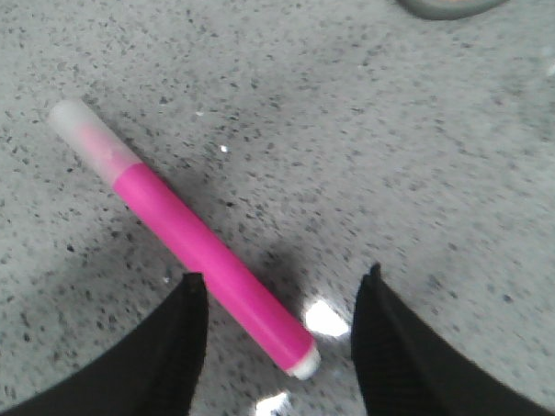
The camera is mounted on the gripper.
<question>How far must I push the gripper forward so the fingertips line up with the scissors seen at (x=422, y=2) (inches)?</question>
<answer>Approximately 4 in</answer>
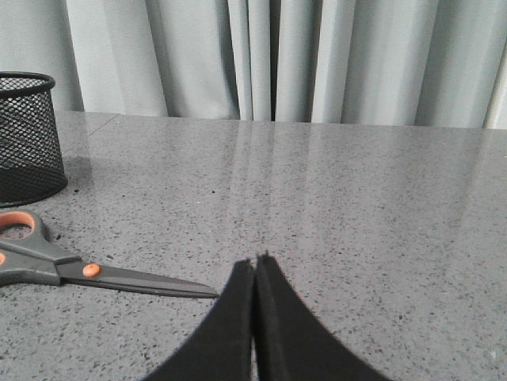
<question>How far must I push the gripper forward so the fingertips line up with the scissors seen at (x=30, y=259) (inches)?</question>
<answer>Approximately 5 in</answer>
